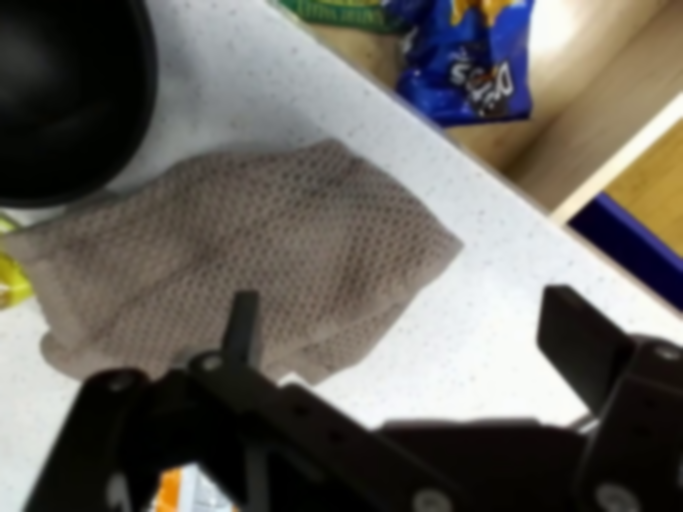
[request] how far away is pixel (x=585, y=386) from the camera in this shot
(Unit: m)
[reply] 0.142
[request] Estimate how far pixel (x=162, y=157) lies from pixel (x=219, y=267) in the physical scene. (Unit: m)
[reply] 0.070
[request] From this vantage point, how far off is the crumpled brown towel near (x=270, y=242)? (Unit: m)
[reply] 0.240
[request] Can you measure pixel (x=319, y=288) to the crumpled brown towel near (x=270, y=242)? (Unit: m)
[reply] 0.035
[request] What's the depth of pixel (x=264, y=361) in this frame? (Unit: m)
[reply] 0.274
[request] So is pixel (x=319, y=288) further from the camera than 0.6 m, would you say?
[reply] no
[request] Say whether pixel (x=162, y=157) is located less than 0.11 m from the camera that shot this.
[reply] no
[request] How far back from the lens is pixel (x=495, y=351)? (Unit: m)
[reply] 0.338
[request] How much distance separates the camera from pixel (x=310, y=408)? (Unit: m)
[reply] 0.093
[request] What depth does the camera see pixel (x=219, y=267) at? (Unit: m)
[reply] 0.241
